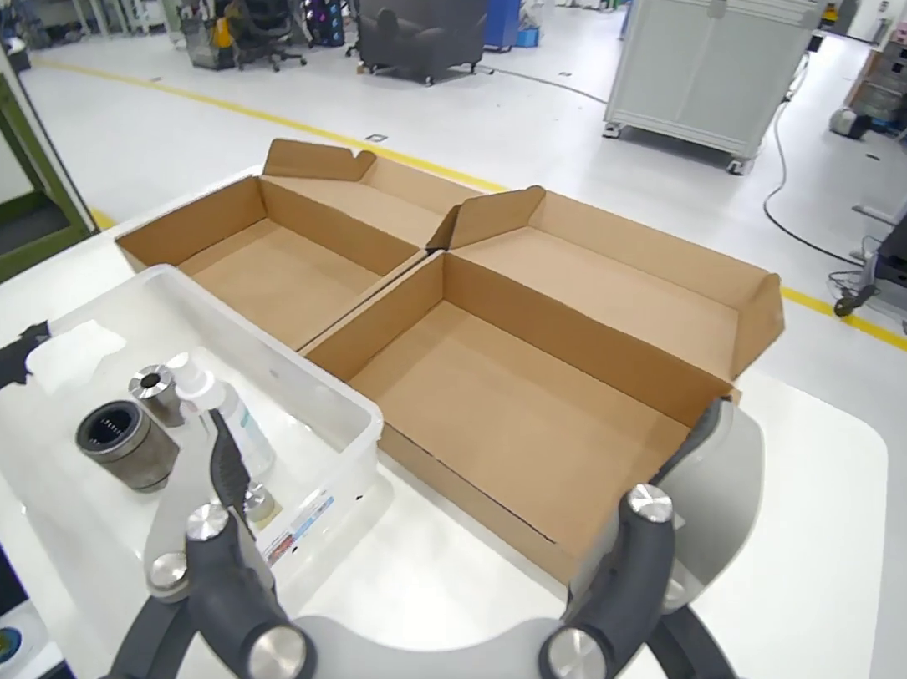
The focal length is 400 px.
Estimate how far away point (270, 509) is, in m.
0.317
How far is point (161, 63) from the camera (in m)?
3.620
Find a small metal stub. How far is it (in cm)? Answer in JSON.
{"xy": [262, 499], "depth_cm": 30.7}
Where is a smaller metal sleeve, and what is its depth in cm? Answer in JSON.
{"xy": [154, 389], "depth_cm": 34.9}
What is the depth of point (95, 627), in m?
0.275
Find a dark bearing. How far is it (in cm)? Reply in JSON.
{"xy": [127, 447], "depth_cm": 29.9}
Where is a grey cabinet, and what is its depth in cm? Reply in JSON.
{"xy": [710, 51], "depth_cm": 188.0}
